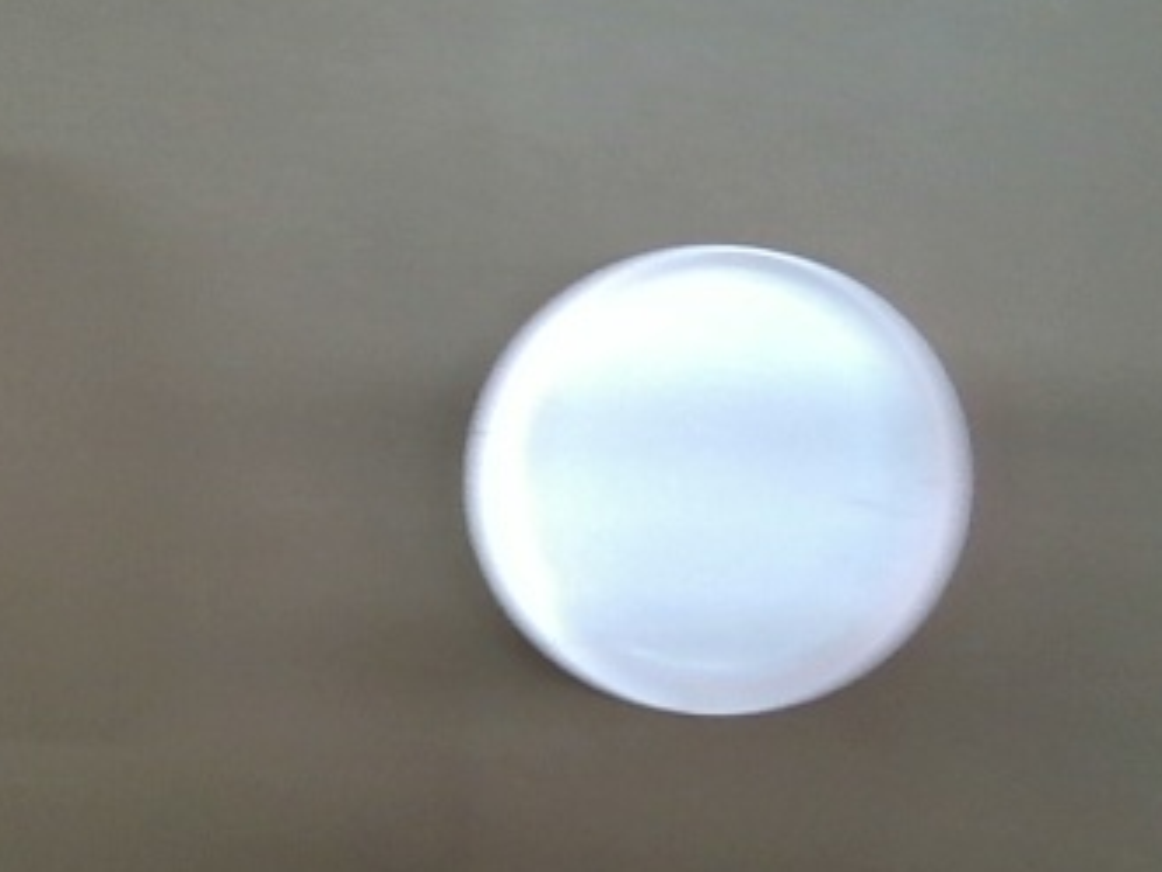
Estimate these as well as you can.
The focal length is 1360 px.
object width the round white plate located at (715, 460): 191mm
